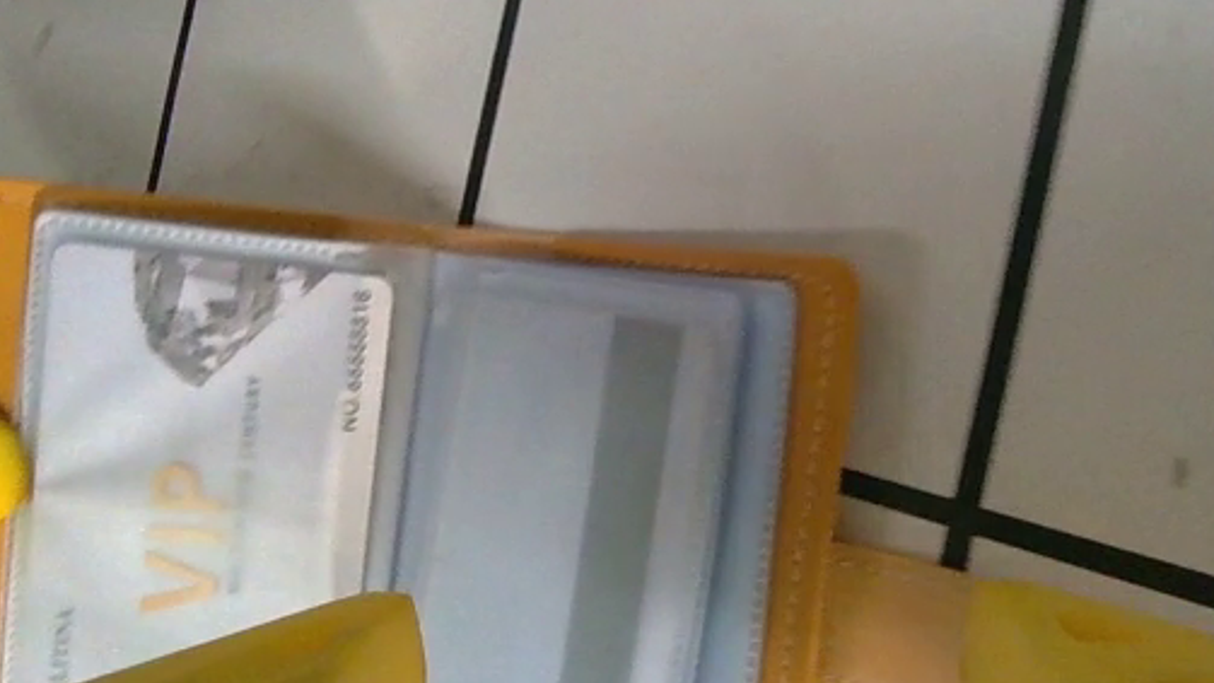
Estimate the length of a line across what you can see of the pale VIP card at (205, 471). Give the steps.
True size ≈ 6.2 cm
Edges: (34, 456), (374, 486)
Apparent size = √((374 - 34)² + (486 - 456)²) = 341 px
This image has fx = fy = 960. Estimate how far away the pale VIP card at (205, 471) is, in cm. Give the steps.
Distance = focal length × true size / apparent size = 960 × 6.2 / 341 = 17.5 cm
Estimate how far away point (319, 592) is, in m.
0.168
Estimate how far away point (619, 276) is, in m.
0.153
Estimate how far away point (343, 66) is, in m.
0.200
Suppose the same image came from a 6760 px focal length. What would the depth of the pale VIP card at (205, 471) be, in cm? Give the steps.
Distance = focal length × true size / apparent size = 6760 × 6.2 / 341 = 122.9 cm
